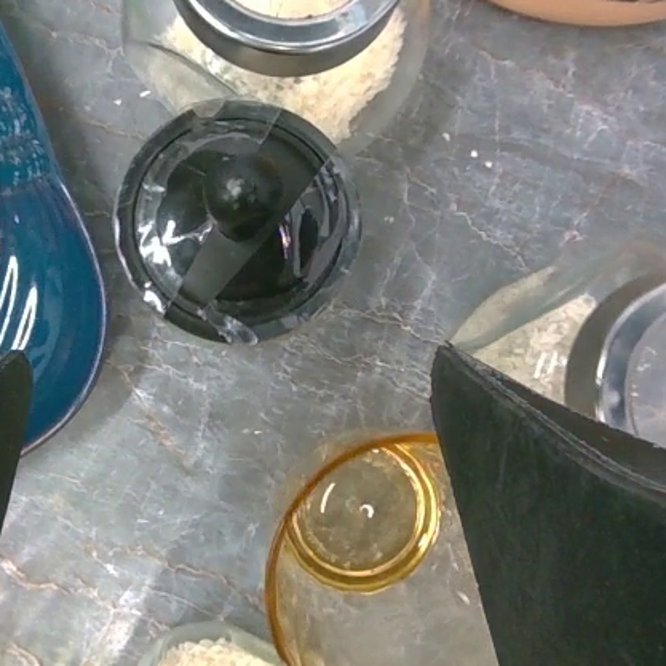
Query: If a hook dragged the silver-lidded jar located at (654, 337) horizontally until it reached the nearer side edge of the picture, would it move left or right?
Result: Right.
Query: Which way should the wrist shift in the image, left or right, to go from hovering above the silver-lidded jar located at (654, 337) to hovering above the black lid located at (235, 203)?
Result: Left.
